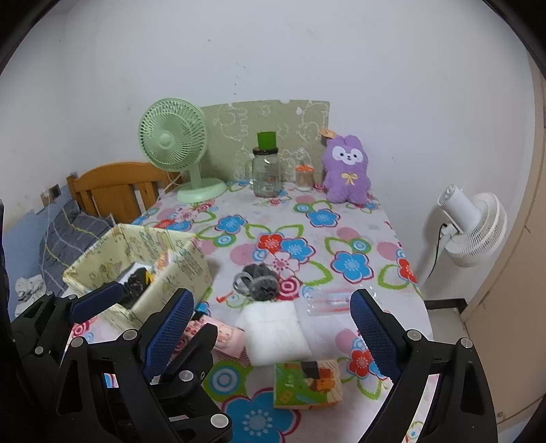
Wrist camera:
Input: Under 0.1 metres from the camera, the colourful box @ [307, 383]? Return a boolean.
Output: False
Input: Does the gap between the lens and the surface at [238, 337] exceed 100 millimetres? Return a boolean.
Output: True
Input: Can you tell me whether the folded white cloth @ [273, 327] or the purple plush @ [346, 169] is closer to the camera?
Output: folded white cloth
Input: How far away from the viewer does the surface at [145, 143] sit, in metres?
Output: 0.480
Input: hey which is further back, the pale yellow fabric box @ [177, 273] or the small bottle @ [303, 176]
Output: small bottle
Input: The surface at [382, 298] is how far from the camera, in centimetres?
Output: 28.9
